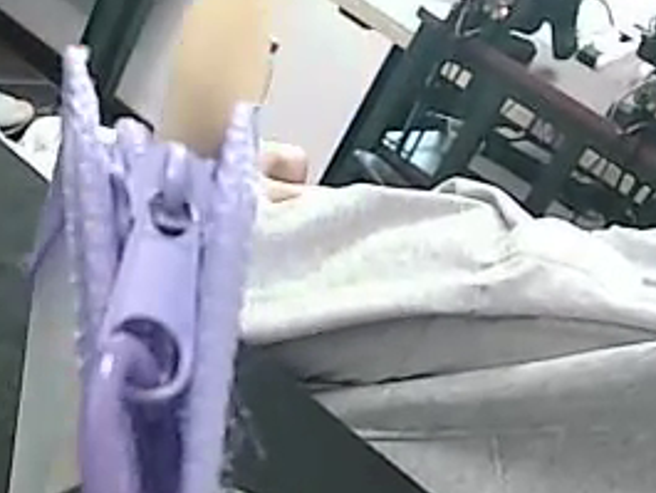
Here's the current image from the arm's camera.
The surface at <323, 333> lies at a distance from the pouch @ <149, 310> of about five hundred nine millimetres.
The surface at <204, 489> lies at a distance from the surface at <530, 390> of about four hundred seventy-three millimetres.
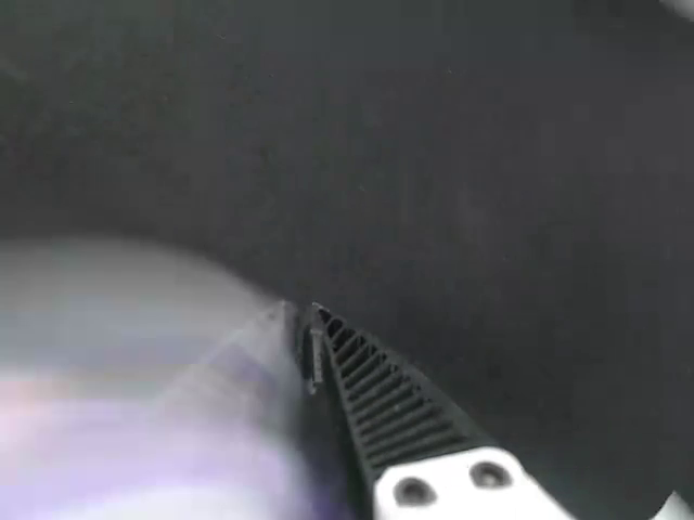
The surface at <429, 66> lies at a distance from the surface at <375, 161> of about forty-six millimetres.
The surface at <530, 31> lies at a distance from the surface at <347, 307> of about one hundred thirty-six millimetres.
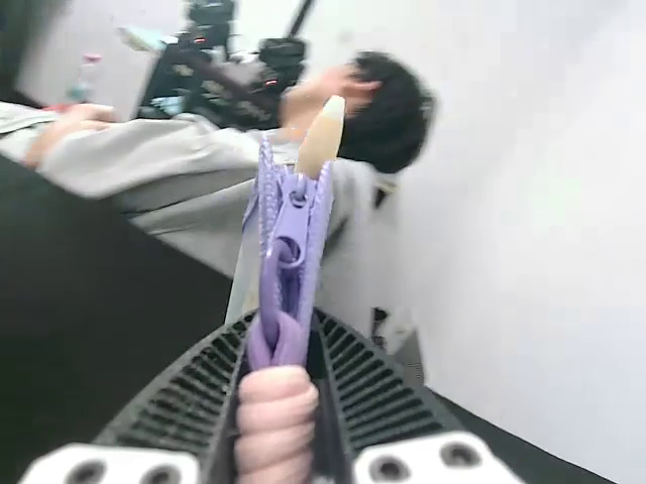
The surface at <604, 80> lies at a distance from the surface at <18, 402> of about one thousand four hundred twelve millimetres.
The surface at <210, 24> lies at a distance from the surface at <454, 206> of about one thousand twenty-one millimetres.
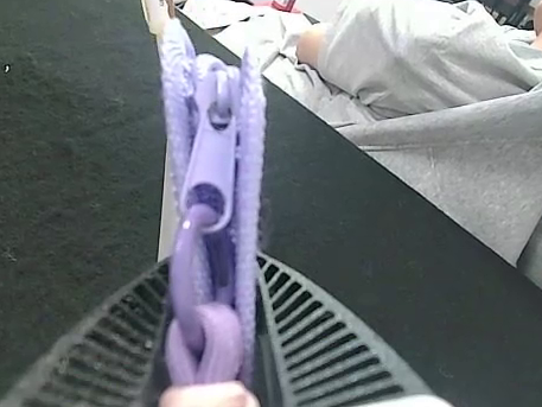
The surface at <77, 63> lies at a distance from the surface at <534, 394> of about four hundred fifty millimetres.
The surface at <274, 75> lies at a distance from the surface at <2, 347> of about five hundred sixty-six millimetres.
